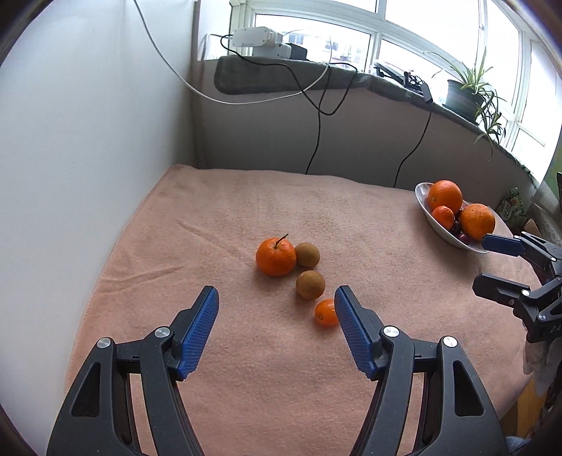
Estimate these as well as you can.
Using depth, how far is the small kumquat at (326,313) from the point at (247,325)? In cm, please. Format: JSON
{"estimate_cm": 6.4}

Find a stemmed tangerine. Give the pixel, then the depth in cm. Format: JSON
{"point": [276, 256], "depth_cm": 18.9}

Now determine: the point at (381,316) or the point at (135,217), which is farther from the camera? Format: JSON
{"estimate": "point at (135,217)"}

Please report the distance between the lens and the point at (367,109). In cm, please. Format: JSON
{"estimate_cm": 38.0}

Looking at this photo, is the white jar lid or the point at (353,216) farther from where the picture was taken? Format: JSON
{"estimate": null}

